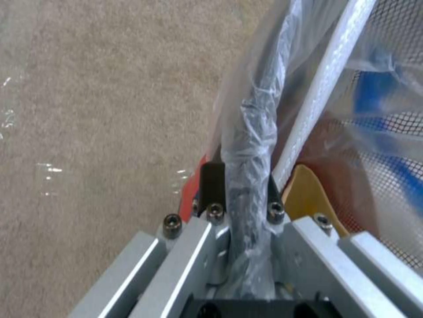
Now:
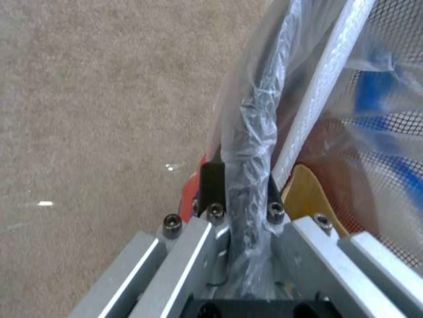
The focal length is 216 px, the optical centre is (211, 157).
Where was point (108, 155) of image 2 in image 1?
[143, 147]
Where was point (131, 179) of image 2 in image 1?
[162, 173]
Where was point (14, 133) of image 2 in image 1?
[63, 109]
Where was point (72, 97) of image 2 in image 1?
[116, 88]
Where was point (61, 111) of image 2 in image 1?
[104, 99]
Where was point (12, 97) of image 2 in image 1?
[65, 78]
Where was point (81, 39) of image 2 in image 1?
[129, 39]
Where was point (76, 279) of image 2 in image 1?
[101, 257]
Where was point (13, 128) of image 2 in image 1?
[63, 105]
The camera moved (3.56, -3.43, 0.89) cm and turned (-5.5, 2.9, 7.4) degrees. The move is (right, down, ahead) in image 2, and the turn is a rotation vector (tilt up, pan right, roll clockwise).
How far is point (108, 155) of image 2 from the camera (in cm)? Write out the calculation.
Same point in image 1: (143, 147)
Lens distortion: small
Without the rotation = (143, 147) rotated by (5.5, -2.9, -7.4) degrees = (128, 136)
Parallax in x = 128 - 108 = 20 px
Pixels from centre = 128 - 211 = -83 px
Depth = (focal length × move right - pixels from centre × move ahead) / parallax = (216 × 3.56 - (-83) × 0.89) / 20 = (768.96 - (-73.87)) / 20 = 842.83 / 20 = 42.1 cm
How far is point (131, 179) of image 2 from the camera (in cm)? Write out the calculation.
Same point in image 1: (162, 173)
Lens distortion: small, but non-square pixels can throw off triangulation
Depth ≈ 41.7 cm
